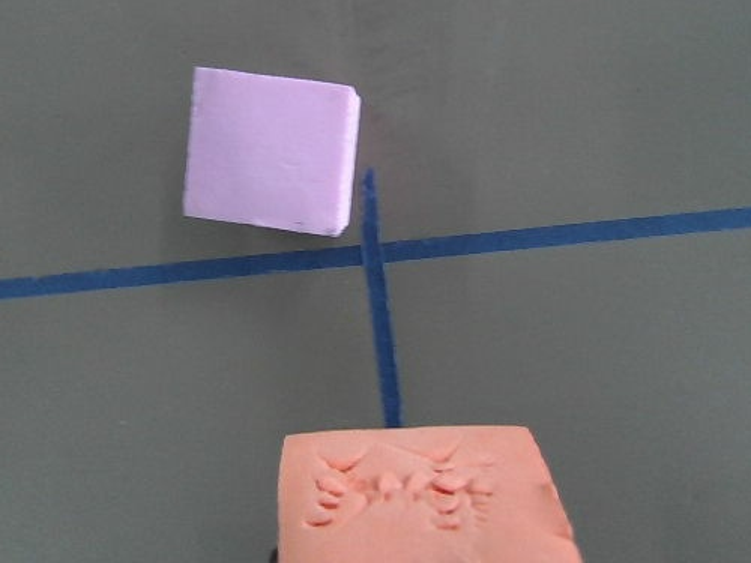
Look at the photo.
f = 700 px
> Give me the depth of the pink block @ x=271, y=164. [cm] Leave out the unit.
27.5
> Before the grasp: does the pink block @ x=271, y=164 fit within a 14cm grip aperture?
yes
